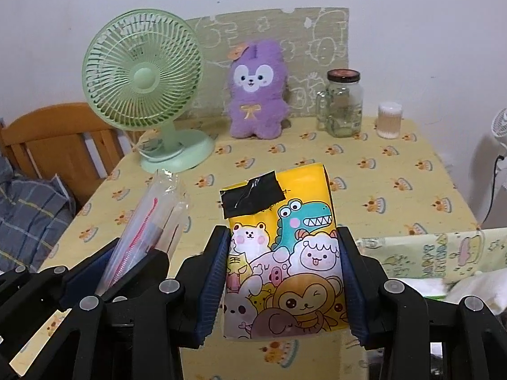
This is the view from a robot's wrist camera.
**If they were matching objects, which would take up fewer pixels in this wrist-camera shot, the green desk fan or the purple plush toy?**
The purple plush toy.

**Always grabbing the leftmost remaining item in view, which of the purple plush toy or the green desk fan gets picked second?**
The purple plush toy.

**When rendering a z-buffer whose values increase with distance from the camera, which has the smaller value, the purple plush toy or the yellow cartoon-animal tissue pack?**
The yellow cartoon-animal tissue pack.

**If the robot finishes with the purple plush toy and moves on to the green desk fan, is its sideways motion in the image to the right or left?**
Left.

